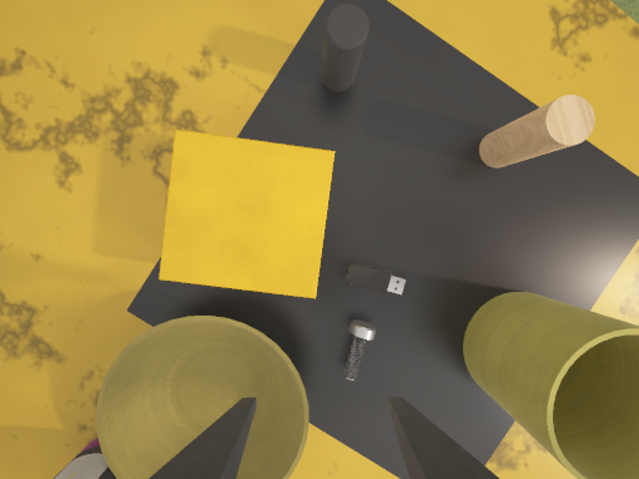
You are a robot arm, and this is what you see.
How far is the mug located at <533, 364> from me, looking through this camera? Round it. Answer in a sentence.
Answer: The range from the camera to the mug located at <533, 364> is 18 centimetres.
Let me know the depth of the spot at pixel <246, 110>. Round it. Answer in a sentence.
Answer: Measured from the camera, the spot at pixel <246, 110> is 24 centimetres away.
How far is the cylinder located at <539, 132> from where the picture was taken? Round it. Answer in a sentence.
Answer: The cylinder located at <539, 132> is at a depth of 18 centimetres.
distance from camera to the bowl located at <197, 389>? Round it. Answer in a sentence.
Answer: The bowl located at <197, 389> lies at roughly 24 centimetres from the camera.
Tell me the distance from the viewpoint to the bolt located at <356, 352>. Round it. Answer in a sentence.
Answer: The bolt located at <356, 352> sits 23 centimetres from the camera.
How much distance separates the camera from the spot at pixel <246, 102>? Round it. Answer in a sentence.
Answer: The distance between the lens and the spot at pixel <246, 102> is 24 centimetres.
Tell me the distance from the viewpoint to the box located at <246, 213>. Round it. Answer in a sentence.
Answer: The distance from the camera to the box located at <246, 213> is 19 centimetres.
Could you estimate how far the spot at pixel <427, 414> is from the camera? Round it. Answer in a sentence.
Answer: Seen from the camera, the spot at pixel <427, 414> lies at a depth of 25 centimetres.
